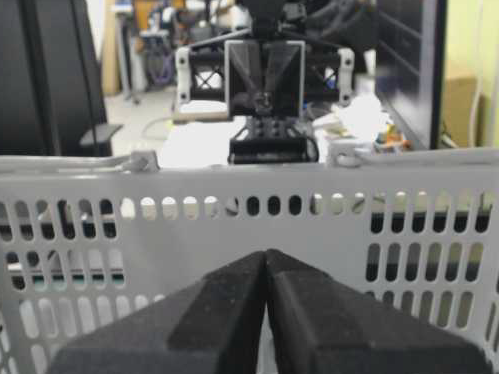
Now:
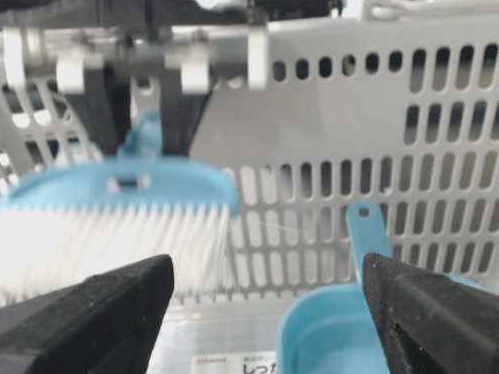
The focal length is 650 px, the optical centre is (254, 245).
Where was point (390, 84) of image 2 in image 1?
[353, 223]
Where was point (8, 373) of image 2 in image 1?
on the gripper
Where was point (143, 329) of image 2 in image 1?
on the gripper
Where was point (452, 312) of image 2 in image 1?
on the gripper
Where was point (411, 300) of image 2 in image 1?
on the gripper
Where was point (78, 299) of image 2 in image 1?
on the gripper
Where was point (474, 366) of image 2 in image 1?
on the gripper
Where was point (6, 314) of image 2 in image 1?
on the gripper
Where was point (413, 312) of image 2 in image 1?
on the gripper
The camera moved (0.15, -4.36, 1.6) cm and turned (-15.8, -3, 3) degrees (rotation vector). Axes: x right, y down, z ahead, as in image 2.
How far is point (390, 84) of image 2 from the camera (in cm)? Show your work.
Same point in image 1: (353, 223)
Lens distortion: small
With the camera's turn undone = (353, 223) rotated by (15.8, 3, -3) degrees = (388, 29)
Shift in y = 29 - 84 = -55 px
Pixels from centre = 29 - 245 = -216 px
Depth = (focal length * move down - pixels from centre * move ahead) / shift = (650 * (-4.36) - (-216) * 1.6) / (-55) = (-2834 - (-345.6)) / (-55) = -2488.4 / (-55) = 45.2 cm
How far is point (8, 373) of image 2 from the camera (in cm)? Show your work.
Same point in image 1: it moves with the camera, so can't triangulate
Depth ≈ 8.2 cm
